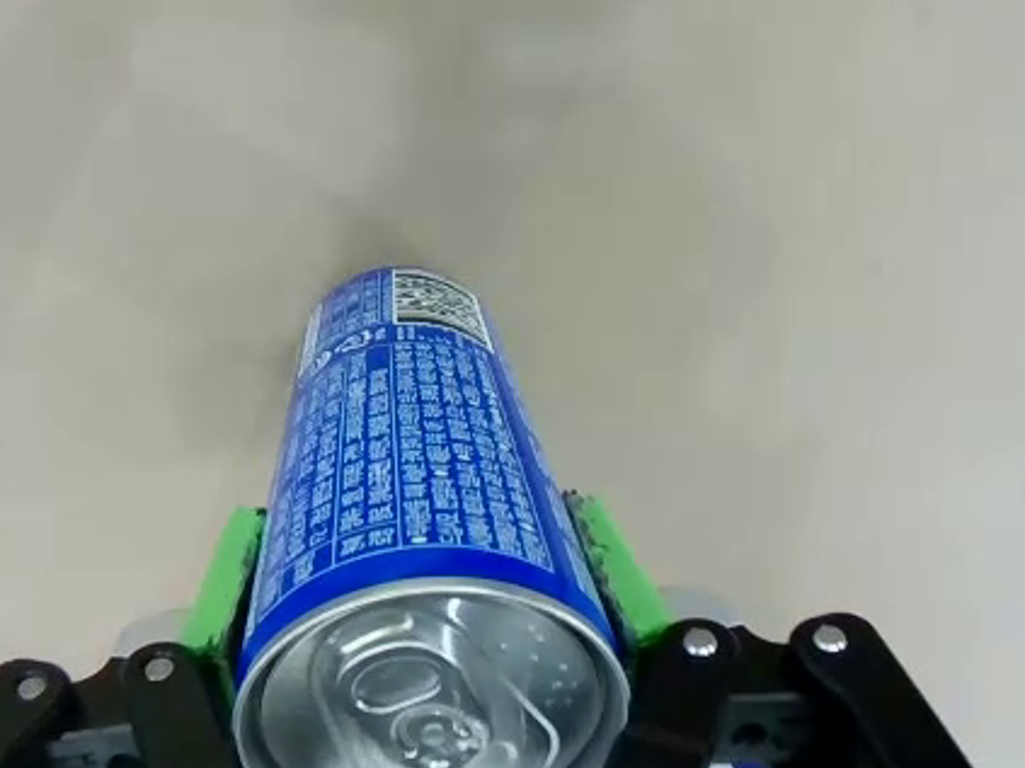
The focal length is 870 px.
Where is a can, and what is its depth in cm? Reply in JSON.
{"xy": [432, 674], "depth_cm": 9.8}
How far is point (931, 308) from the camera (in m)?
0.244
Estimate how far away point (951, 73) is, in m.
0.221
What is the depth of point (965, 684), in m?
0.299
